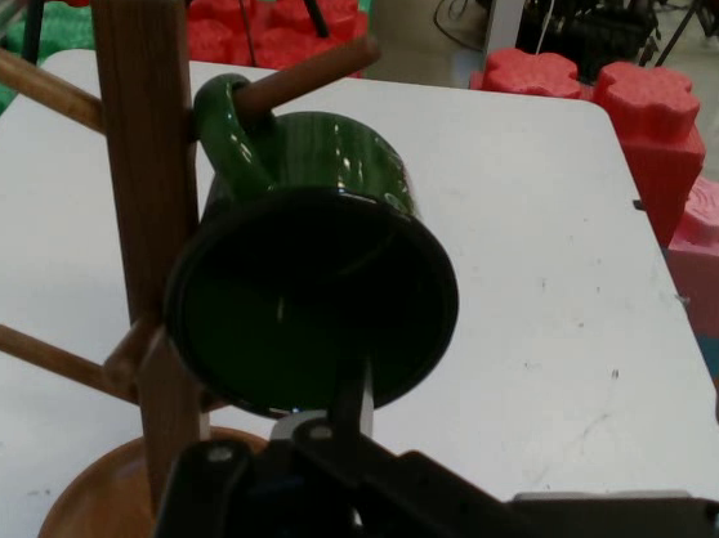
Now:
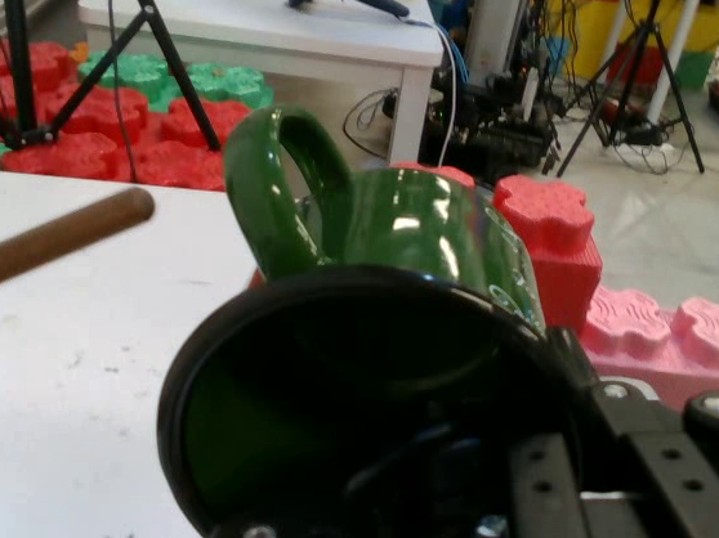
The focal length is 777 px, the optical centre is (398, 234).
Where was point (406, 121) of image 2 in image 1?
[504, 8]
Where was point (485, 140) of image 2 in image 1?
[581, 30]
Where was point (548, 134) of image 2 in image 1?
[648, 22]
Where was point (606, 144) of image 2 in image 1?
[709, 34]
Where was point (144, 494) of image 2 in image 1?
hidden
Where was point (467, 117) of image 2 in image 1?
[563, 5]
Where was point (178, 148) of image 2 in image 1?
[289, 35]
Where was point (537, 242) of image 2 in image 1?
[640, 129]
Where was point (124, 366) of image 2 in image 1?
hidden
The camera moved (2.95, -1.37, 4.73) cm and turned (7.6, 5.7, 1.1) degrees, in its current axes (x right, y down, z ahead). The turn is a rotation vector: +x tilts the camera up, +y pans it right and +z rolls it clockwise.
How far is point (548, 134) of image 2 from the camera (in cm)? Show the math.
Match in image 1: (648, 22)
Lens distortion: small
Without the rotation = (648, 22) rotated by (-7.6, -5.7, -1.1) degrees = (557, 130)
Parallax in x = 557 - 548 = 9 px, too small to triangulate
Estimated depth ≈ 219.8 cm
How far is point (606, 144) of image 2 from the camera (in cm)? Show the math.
Match in image 1: (709, 34)
Lens distortion: small
Without the rotation = (709, 34) rotated by (-7.6, -5.7, -1.1) degrees = (613, 141)
Parallax in x = 613 - 606 = 7 px, too small to triangulate
Estimated depth ≈ 253.7 cm
